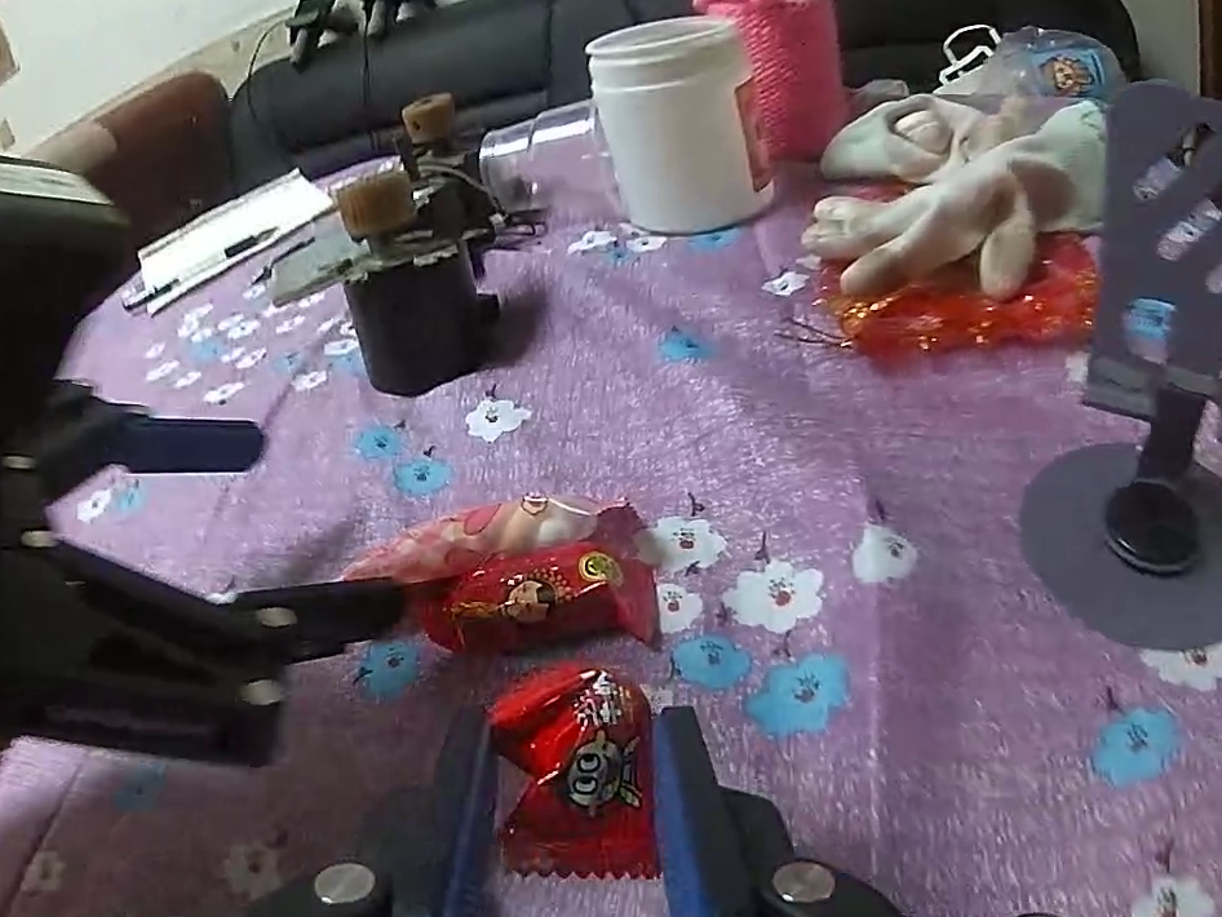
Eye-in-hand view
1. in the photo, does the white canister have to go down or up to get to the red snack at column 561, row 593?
Down.
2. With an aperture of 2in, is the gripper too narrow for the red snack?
No.
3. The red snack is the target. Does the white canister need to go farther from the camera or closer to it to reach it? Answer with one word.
Closer.
